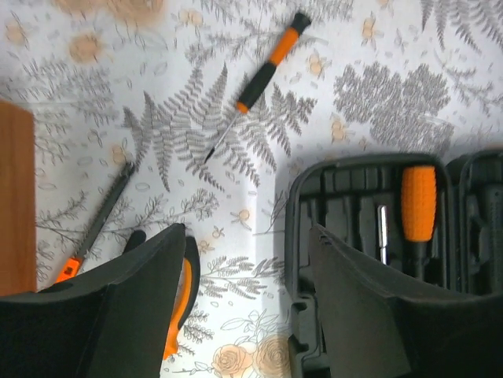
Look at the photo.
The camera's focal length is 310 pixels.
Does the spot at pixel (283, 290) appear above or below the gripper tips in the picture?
below
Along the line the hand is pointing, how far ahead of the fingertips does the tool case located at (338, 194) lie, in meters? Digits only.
0.078
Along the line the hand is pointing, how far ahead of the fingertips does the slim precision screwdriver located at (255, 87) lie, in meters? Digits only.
0.137
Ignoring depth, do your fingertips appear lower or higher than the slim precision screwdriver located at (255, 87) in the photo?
lower
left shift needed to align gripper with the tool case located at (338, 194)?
no
